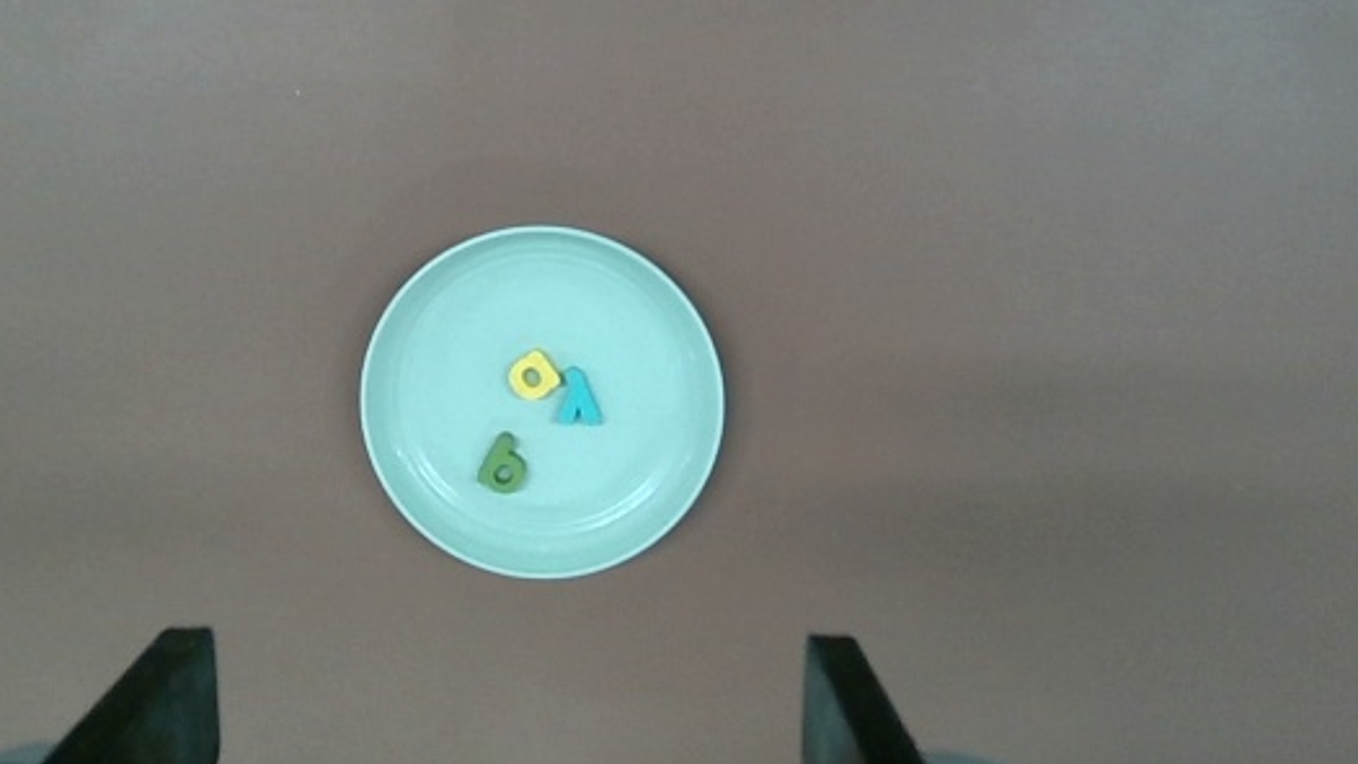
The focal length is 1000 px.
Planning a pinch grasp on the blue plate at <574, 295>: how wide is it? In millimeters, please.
197 millimeters
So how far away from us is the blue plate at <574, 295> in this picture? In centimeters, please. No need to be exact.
55 centimeters
